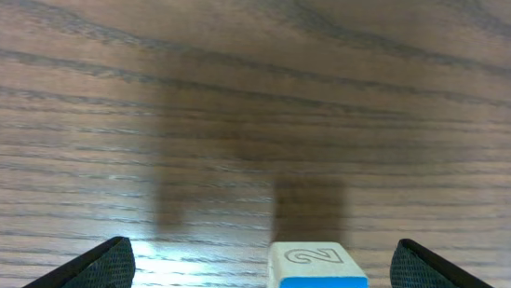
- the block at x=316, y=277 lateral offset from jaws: Right by 2.0 centimetres
